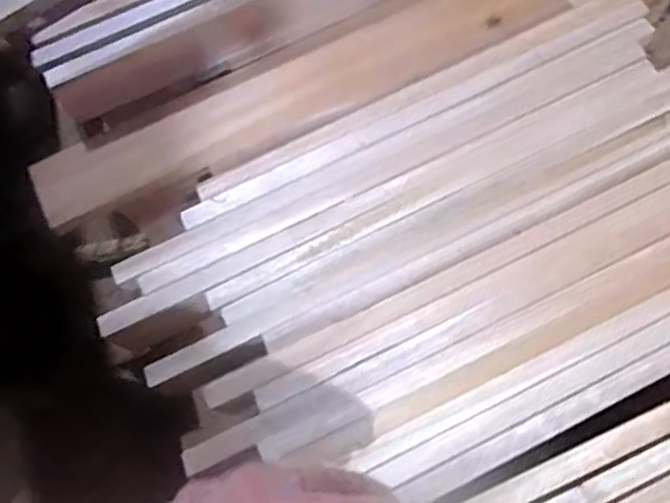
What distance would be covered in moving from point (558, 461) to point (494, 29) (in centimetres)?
38.6

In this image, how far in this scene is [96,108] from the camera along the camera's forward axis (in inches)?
26.93

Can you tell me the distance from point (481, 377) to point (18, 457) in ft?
2.747

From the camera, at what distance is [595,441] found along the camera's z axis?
1.767 ft

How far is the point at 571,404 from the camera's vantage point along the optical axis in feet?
1.800

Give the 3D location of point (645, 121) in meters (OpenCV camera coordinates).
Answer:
(0.284, -0.118, 0.608)

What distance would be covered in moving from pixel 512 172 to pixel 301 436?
28.2 centimetres

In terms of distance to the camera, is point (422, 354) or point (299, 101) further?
point (299, 101)

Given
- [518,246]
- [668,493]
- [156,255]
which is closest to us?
[668,493]

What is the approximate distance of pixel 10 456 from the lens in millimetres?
1133

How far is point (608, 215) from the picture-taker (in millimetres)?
588

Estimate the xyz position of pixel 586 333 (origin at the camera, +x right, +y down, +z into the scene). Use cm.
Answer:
(20.5, 6.5, 56.2)

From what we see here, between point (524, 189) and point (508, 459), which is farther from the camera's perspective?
point (524, 189)

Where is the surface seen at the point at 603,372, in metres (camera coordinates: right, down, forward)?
(0.213, 0.094, 0.551)

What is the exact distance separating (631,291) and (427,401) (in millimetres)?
189

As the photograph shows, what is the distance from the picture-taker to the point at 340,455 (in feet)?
1.849

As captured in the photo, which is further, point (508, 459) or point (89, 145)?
point (89, 145)

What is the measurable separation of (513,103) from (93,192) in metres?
0.391

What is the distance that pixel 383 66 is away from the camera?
64.6 cm

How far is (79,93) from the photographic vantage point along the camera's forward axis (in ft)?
2.162

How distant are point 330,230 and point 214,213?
105 millimetres

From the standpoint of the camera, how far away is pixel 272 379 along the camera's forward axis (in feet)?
1.944

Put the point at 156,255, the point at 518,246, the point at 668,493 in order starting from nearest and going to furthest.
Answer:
the point at 668,493 < the point at 518,246 < the point at 156,255
